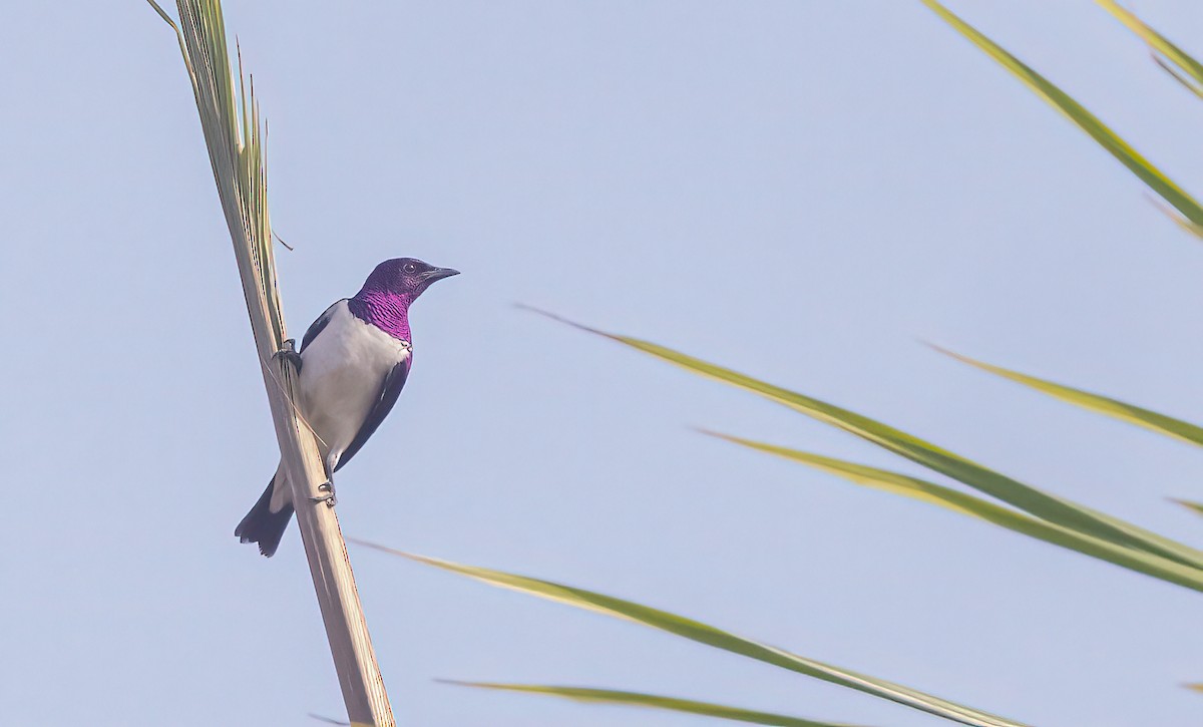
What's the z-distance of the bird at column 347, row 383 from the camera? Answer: roughly 36.9 inches
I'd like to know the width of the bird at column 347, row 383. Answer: roughly 2.3 inches
